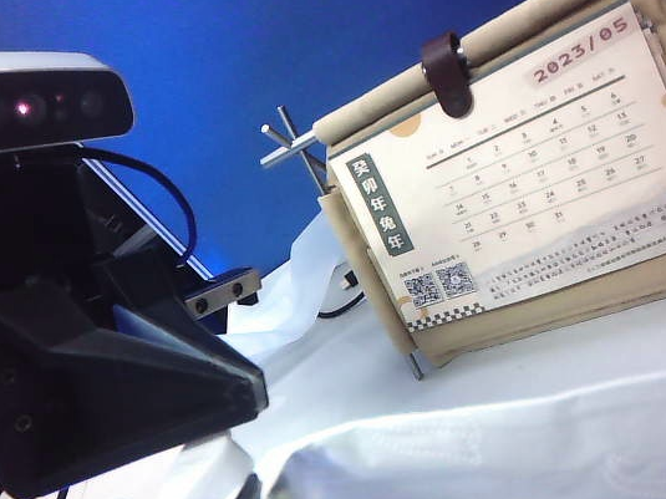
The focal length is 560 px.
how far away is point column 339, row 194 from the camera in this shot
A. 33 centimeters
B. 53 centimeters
A.
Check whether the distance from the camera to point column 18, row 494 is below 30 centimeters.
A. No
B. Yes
B.
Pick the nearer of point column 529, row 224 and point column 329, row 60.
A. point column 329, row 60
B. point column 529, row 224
B.
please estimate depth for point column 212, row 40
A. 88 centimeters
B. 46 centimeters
B.
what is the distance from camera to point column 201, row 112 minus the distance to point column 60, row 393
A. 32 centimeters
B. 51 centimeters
A.
